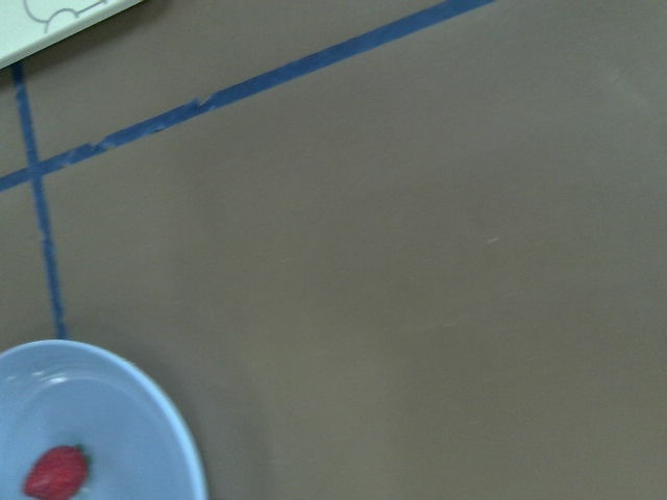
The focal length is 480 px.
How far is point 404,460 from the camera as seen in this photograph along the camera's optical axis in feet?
0.847

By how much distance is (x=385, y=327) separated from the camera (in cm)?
26.4

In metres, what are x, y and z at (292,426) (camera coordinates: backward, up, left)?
(-0.274, -0.101, 0.024)

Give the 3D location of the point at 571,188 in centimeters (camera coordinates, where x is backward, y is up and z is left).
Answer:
(-24.1, 3.0, -11.8)

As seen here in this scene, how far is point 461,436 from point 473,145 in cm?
15.3

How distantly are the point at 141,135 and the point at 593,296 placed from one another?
27.8 centimetres

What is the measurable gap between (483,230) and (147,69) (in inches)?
9.09

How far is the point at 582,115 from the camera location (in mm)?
240

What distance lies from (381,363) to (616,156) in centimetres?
15.8

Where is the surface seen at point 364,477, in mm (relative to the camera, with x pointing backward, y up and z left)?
(-263, -125, -16)

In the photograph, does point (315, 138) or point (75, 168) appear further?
point (75, 168)

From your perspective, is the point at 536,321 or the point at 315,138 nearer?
the point at 536,321

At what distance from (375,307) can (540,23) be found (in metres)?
0.171

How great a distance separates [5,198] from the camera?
337 mm

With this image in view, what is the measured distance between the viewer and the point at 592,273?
0.778 feet

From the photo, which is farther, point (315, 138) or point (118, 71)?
point (118, 71)

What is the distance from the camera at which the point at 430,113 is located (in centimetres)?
26.0

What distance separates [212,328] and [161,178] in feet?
0.328

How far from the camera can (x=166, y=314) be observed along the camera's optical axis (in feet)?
0.980

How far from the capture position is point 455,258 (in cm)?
25.5

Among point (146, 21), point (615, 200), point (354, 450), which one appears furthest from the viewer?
point (146, 21)

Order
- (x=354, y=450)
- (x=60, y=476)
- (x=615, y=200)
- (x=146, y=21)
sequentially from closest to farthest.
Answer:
(x=615, y=200) < (x=354, y=450) < (x=60, y=476) < (x=146, y=21)

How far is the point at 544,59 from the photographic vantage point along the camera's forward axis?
0.246 meters
